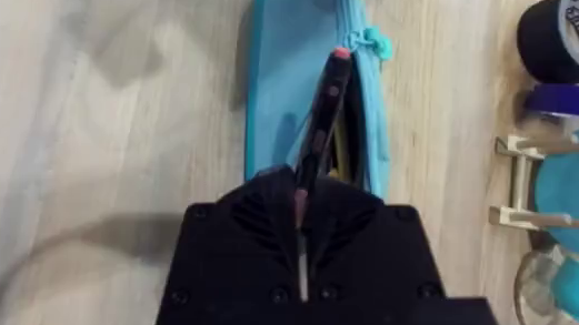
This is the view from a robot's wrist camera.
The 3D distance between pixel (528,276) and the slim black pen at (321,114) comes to 0.316 m.
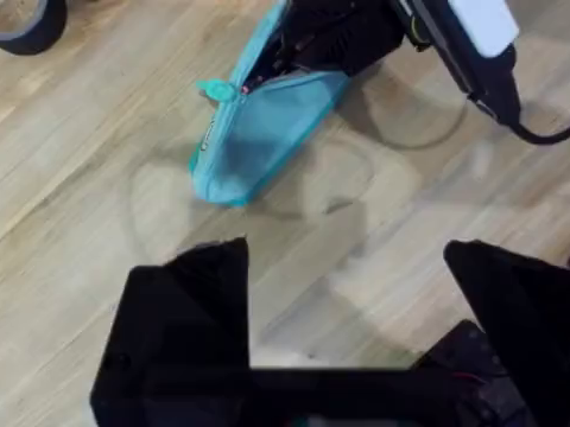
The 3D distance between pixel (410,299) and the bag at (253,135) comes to 0.266 m.
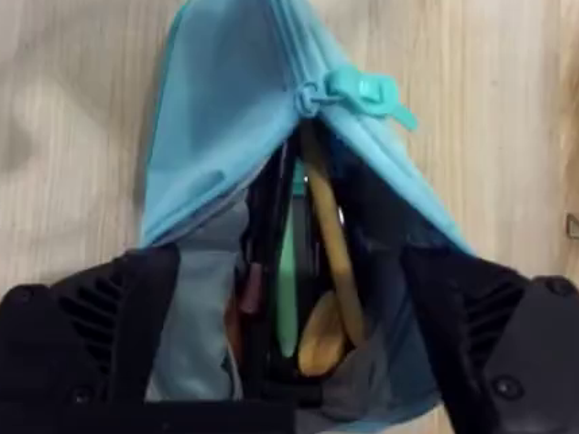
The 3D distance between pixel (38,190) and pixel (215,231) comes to 0.098 m.
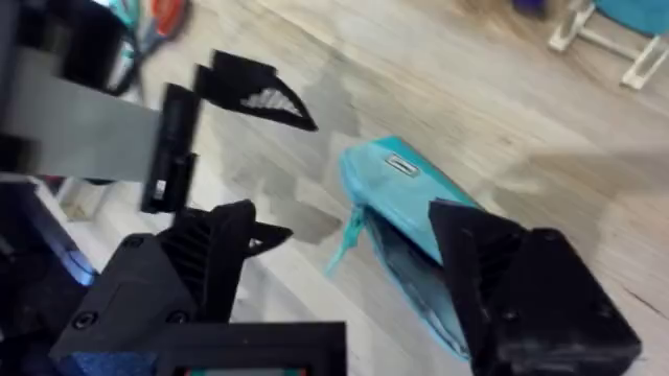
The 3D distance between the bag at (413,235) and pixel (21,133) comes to 0.255 m.
